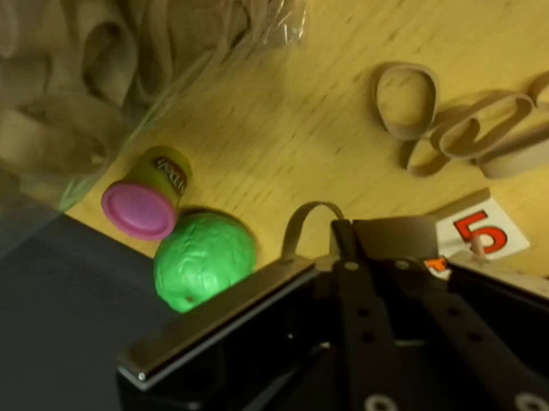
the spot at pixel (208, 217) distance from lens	32cm.
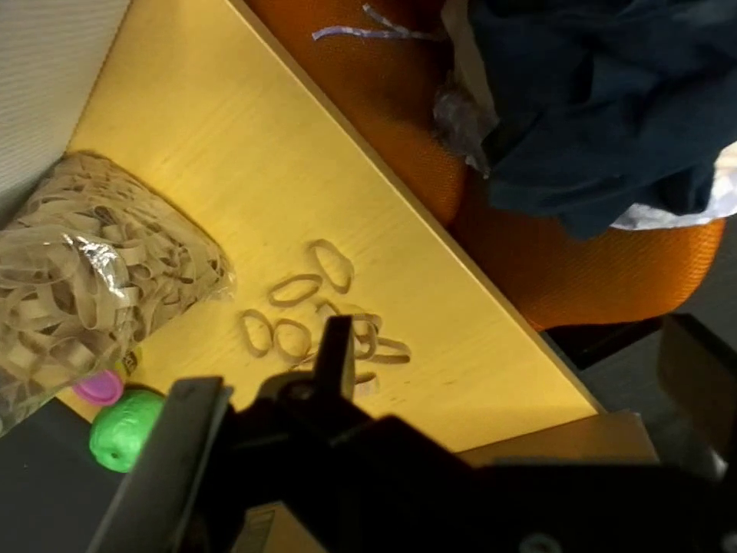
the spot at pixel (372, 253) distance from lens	49cm.
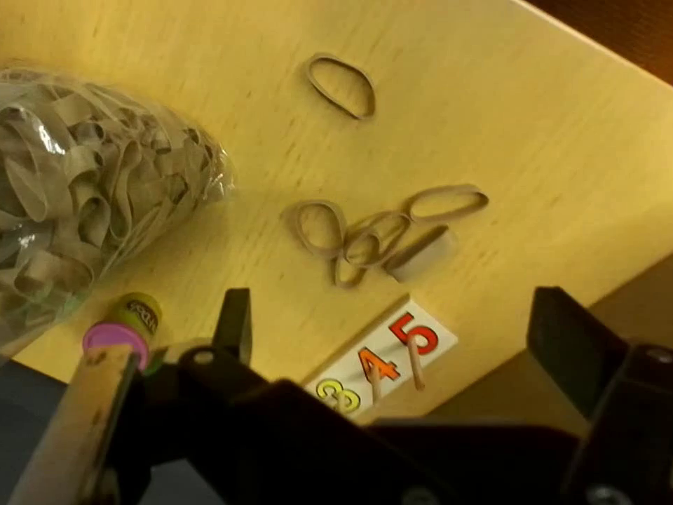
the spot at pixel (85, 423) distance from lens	9cm.
